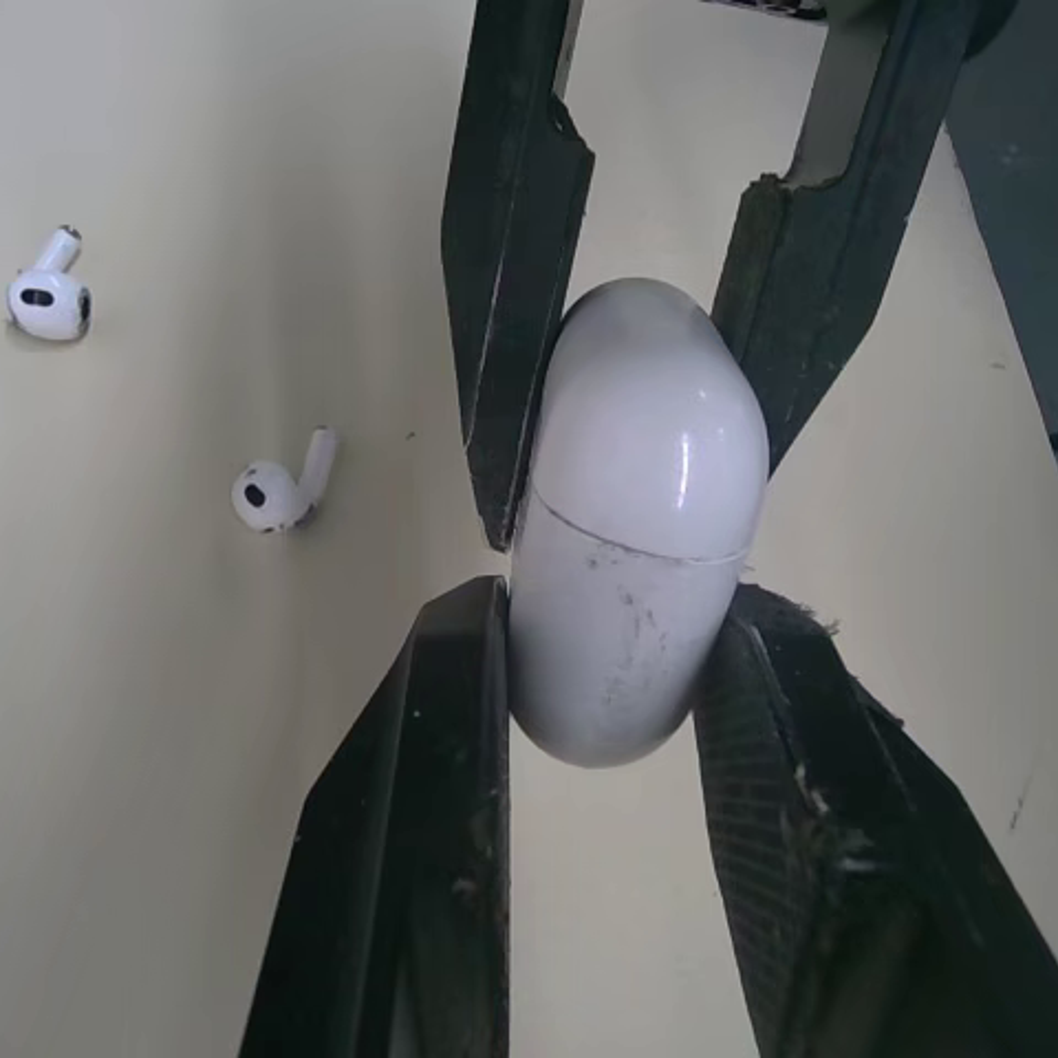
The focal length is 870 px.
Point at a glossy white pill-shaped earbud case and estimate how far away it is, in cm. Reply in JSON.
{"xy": [635, 516], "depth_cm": 7.2}
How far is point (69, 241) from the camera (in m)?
0.209
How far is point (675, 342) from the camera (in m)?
0.077
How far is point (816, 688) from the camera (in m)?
0.069
